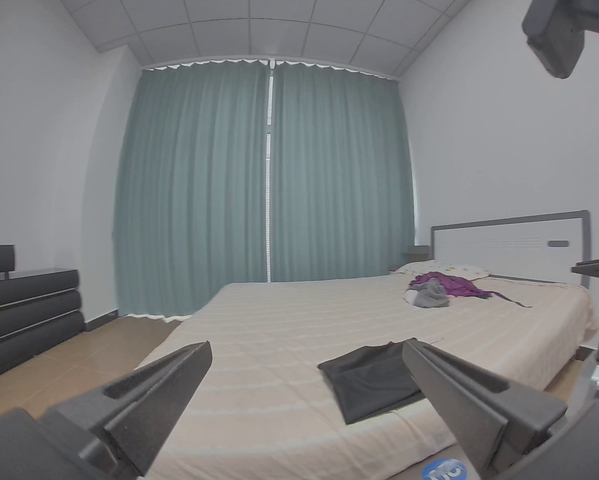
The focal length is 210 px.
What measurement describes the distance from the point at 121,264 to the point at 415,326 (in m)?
2.449

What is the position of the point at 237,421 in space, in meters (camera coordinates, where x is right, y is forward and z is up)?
(-0.109, 0.277, -0.307)

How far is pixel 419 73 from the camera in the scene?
71.93 inches

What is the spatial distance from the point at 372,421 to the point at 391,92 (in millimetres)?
3186

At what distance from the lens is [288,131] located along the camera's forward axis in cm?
202.2

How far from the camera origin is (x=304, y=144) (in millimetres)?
2046

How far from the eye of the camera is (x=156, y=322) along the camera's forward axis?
5.343ft

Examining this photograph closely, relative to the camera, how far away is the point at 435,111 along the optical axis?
1.720 metres

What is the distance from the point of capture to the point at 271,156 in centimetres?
199.1

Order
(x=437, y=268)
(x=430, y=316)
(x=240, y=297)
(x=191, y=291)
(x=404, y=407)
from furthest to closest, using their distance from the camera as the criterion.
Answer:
(x=191, y=291)
(x=437, y=268)
(x=240, y=297)
(x=430, y=316)
(x=404, y=407)

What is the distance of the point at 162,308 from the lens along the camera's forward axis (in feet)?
5.845

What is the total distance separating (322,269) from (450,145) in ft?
5.794

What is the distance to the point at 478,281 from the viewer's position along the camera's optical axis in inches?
47.07

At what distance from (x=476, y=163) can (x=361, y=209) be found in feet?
3.833

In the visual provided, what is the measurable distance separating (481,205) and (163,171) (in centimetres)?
290.5

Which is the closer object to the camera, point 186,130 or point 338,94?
point 186,130

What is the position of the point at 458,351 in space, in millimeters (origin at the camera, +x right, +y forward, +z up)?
(432, 435, -305)

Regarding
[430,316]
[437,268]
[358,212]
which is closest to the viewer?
[430,316]

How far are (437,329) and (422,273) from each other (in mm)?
1090

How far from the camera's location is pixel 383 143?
218.7cm

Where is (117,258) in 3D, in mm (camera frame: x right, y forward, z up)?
(-1840, 1708, -176)

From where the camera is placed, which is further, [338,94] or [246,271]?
[338,94]

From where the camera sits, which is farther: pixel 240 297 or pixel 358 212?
pixel 358 212
